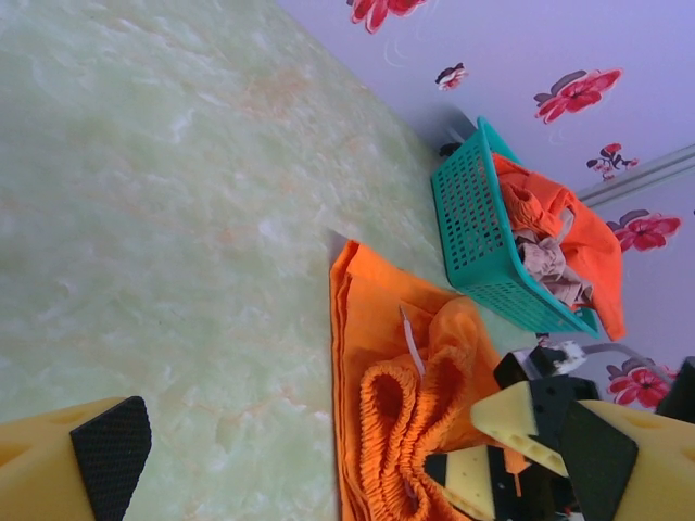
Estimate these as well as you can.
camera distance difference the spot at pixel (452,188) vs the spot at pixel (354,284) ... 0.21 m
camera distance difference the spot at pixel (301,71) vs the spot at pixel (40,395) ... 0.28 m
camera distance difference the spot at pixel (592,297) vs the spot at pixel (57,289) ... 0.41 m
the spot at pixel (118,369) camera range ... 0.22 m
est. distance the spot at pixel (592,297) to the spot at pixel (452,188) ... 0.26 m
